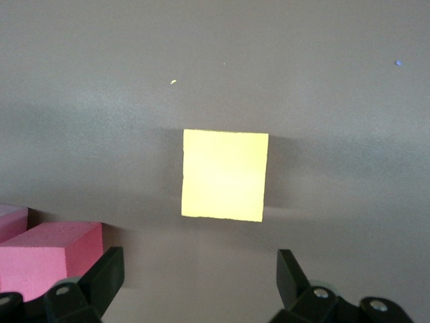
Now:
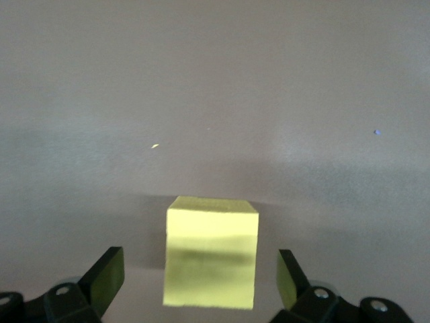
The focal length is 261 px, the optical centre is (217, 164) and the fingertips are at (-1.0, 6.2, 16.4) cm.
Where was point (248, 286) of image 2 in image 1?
[258, 203]
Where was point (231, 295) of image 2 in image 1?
[242, 210]
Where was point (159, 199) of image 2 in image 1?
[178, 132]
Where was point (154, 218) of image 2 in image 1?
[173, 150]
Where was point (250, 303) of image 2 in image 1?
[259, 216]
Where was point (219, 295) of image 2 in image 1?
[231, 209]
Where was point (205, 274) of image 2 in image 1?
[218, 191]
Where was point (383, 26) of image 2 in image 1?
out of view
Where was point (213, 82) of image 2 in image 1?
[228, 16]
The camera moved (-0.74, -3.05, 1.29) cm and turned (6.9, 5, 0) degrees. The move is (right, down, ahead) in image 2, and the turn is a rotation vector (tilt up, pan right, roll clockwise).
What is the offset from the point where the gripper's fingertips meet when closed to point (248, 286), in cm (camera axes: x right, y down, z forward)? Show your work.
Match in image 1: (258, 203)
Lens distortion: small
Without the rotation = (258, 203) rotated by (-6.9, -5, 0) degrees = (236, 235)
Parallax in y = 235 - 286 = -51 px
Pixels from centre = 235 - 164 = 71 px
Depth = (focal length · move down - pixels from centre · move ahead) / parallax = (261 · (-3.05) - 71 · 1.29) / (-51) = (-796.05 - 91.59) / (-51) = -887.64 / (-51) = 17.4 cm
Right of the camera = (x - centre x) · depth / focal length = (248 - 217) · 17.4 / 261 = 2.1 cm
Down from the camera = (y - centre y) · depth / focal length = (286 - 164) · 17.4 / 261 = 8.1 cm
From the fingertips = (right, down, depth) - fingertips = (2.1, 8.1, 17.4) - (-1.0, 6.2, 16.4) = (3.1, 1.9, 1.0) cm
Would the fingertips close on that exact spot? no
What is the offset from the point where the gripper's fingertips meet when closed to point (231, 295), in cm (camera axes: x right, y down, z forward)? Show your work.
Match in image 1: (242, 210)
Lens distortion: small
Without the rotation = (242, 210) rotated by (-6.9, -5, 0) degrees = (220, 243)
Parallax in y = 243 - 295 = -52 px
Pixels from centre = 243 - 164 = 79 px
Depth = (focal length · move down - pixels from centre · move ahead) / parallax = (261 · (-3.05) - 79 · 1.29) / (-52) = (-796.05 - 101.91) / (-52) = -897.96 / (-52) = 17.3 cm
Right of the camera = (x - centre x) · depth / focal length = (231 - 217) · 17.3 / 261 = 0.9 cm
Down from the camera = (y - centre y) · depth / focal length = (295 - 164) · 17.3 / 261 = 8.7 cm
From the fingertips = (right, down, depth) - fingertips = (0.9, 8.7, 17.3) - (-1.0, 6.2, 16.4) = (1.9, 2.5, 0.9) cm
Would the fingertips close on that exact spot? no
